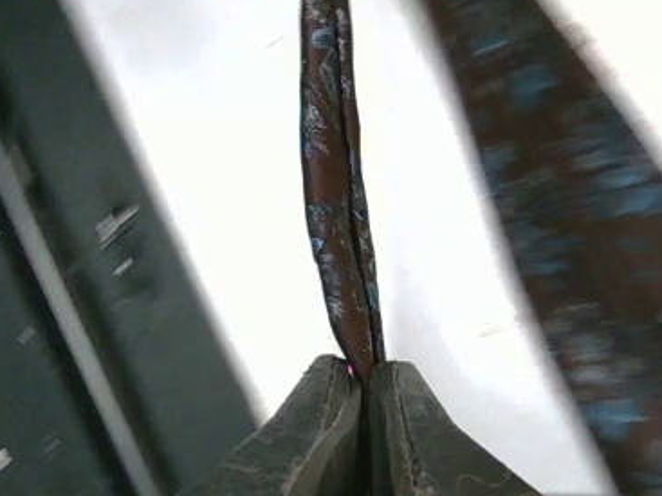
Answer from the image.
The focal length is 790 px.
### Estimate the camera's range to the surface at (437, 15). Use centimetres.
19.1

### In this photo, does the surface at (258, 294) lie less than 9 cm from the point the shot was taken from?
no

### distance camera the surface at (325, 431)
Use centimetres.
10.6

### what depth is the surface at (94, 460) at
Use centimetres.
19.6

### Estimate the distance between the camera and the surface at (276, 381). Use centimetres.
19.2

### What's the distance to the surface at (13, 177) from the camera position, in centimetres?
20.2

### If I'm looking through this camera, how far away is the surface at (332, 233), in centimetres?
14.9

